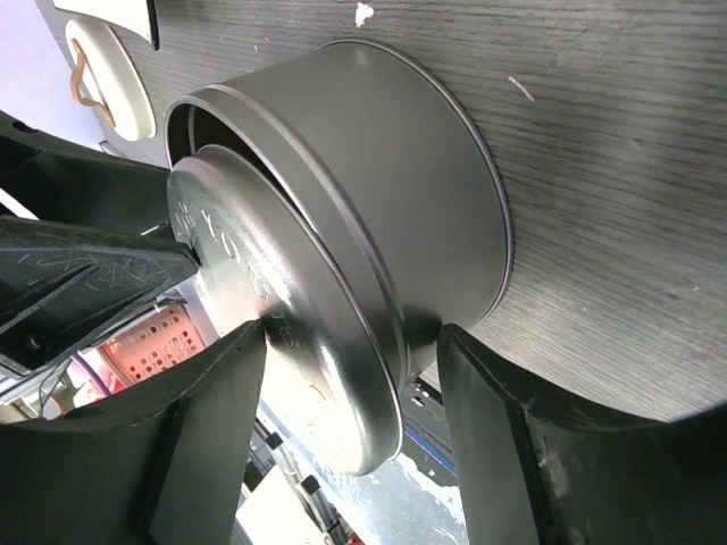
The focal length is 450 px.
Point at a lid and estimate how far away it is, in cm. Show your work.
Pixel: (326, 385)
Edge pixels: (184, 159), (382, 461)
Span in the image = √((382 − 184)² + (461 − 159)²) = 361 px
True span ≈ 11.4 cm
Distance from the camera = focal length × true span / span in the image = 450 × 11.4 / 361 = 14.2 cm
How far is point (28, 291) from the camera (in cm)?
16.6
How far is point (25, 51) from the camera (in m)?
0.58
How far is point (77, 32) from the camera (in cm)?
36.4
